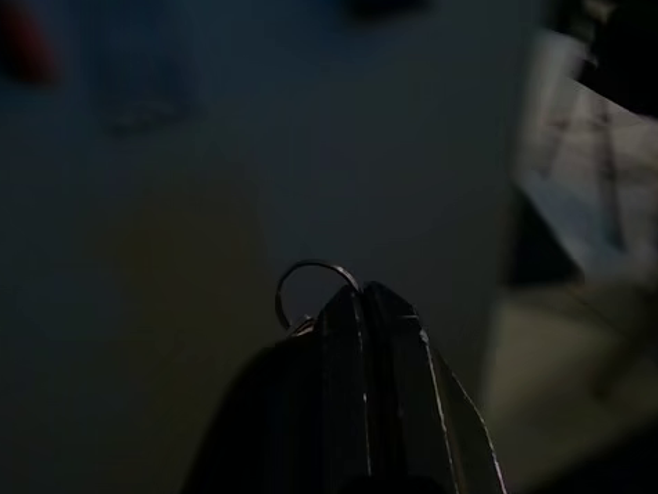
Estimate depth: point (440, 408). Roughly 72 millimetres.
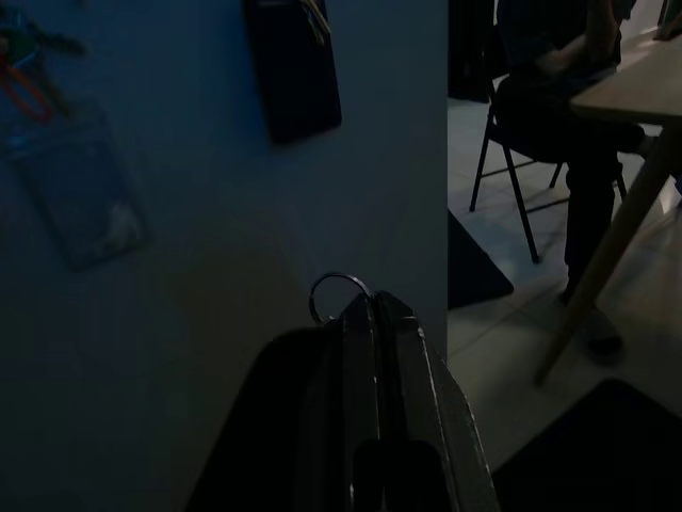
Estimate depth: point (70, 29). Roughly 229 millimetres.
